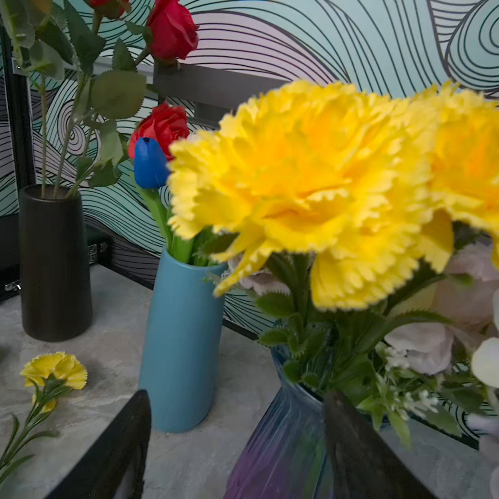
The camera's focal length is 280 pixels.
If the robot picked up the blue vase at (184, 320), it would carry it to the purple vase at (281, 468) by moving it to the right in the frame.
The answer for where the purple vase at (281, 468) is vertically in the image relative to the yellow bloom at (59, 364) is down.
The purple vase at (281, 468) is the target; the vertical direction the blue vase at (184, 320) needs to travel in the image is down.
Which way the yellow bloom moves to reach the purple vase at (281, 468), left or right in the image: right.
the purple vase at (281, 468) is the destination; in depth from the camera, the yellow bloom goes closer
